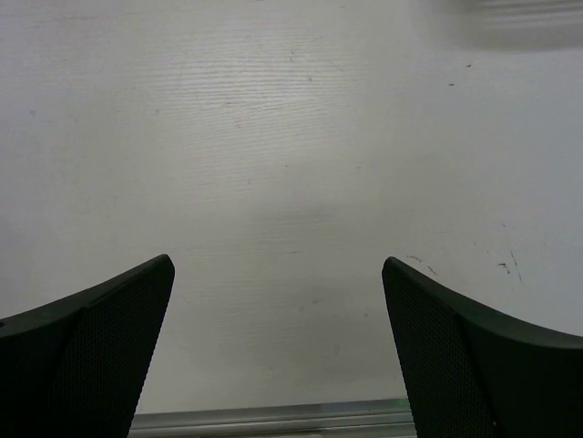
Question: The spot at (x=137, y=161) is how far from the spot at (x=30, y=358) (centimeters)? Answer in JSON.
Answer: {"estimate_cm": 28.3}

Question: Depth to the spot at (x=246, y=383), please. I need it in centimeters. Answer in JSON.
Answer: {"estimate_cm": 35.2}

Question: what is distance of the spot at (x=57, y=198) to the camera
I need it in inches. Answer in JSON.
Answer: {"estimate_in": 12.9}

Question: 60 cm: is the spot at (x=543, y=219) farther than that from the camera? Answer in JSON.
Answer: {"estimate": false}

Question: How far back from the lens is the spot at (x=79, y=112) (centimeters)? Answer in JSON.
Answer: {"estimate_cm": 31.8}

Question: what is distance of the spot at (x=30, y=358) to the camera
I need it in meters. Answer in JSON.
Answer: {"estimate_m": 0.069}

